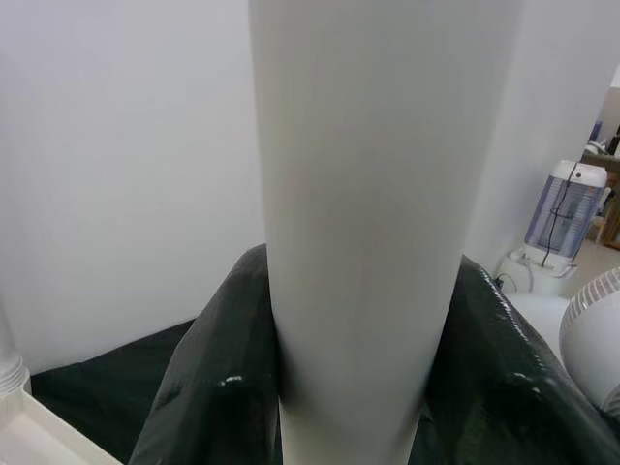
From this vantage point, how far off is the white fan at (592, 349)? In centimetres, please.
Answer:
56.7
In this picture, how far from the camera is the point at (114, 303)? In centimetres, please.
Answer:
48.8
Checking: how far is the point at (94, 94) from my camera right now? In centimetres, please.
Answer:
39.9
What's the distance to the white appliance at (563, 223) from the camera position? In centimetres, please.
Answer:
106.3
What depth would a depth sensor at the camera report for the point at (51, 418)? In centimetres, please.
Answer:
40.0
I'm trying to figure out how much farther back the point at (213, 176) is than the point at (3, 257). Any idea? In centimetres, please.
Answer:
12.1
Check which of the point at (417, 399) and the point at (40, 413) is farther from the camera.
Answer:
point at (40, 413)
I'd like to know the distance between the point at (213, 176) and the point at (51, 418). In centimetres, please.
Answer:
32.4
